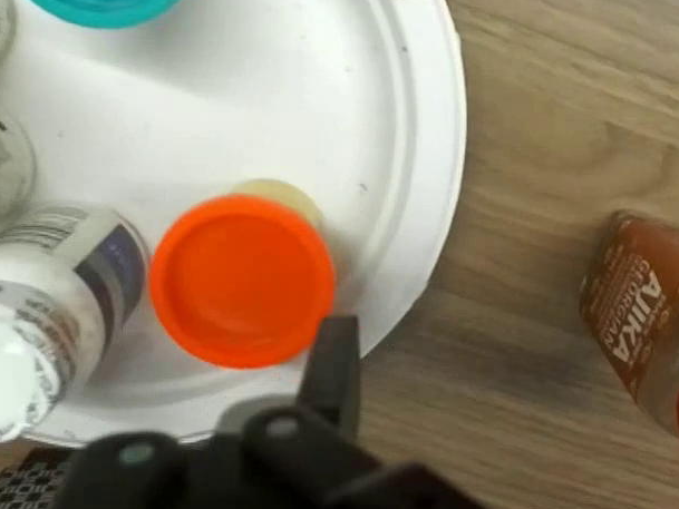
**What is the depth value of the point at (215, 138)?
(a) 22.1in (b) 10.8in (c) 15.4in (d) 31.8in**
b

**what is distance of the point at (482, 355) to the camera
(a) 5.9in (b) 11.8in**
b

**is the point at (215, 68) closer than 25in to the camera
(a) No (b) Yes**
b

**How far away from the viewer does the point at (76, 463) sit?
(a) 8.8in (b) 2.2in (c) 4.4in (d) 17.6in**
c

